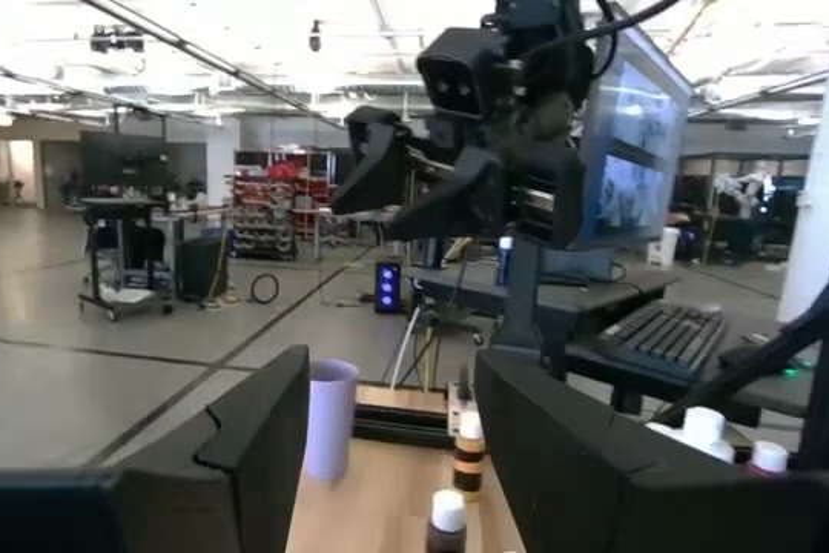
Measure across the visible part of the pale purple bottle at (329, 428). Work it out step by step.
True size: about 14.6 cm
Opposite edges: (326, 481), (334, 360)
Size in the image = sqrt((334 - 326)^2 + (481 - 360)^2) = 121 px
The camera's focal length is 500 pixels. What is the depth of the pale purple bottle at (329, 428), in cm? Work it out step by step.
Depth = focal length * true size / size in the image = 500 * 14.6 / 121 = 60.3 cm
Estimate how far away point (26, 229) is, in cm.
608.2
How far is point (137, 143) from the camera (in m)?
3.929
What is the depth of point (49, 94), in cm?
540.2
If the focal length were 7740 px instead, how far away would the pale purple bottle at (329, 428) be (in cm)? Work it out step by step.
Depth = focal length * true size / size in the image = 7740 * 14.6 / 121 = 933.9 cm
